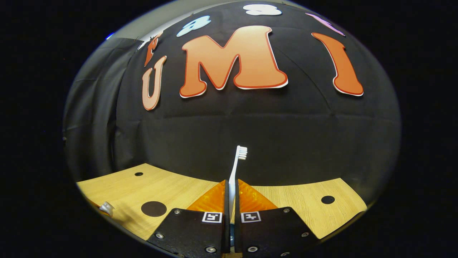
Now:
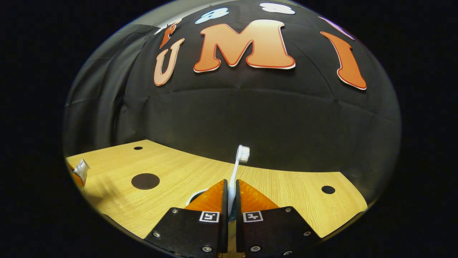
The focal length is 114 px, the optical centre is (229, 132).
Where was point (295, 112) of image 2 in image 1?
[289, 133]
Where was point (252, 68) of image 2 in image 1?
[241, 90]
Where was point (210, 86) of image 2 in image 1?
[200, 112]
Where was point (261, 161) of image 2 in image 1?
[261, 180]
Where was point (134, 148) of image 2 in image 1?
[135, 174]
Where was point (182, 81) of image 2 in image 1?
[171, 106]
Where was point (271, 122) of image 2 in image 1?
[267, 145]
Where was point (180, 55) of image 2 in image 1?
[164, 75]
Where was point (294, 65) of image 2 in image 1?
[286, 82]
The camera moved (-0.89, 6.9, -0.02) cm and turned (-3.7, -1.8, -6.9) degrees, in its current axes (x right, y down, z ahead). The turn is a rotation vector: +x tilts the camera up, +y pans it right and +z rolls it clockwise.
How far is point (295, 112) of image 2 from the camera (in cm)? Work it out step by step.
In image 1: (289, 133)
Lens distortion: too large to triangulate
Depth ≈ 28.3 cm
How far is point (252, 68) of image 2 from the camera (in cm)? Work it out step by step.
In image 1: (241, 90)
Lens distortion: too large to triangulate
Depth ≈ 28.6 cm
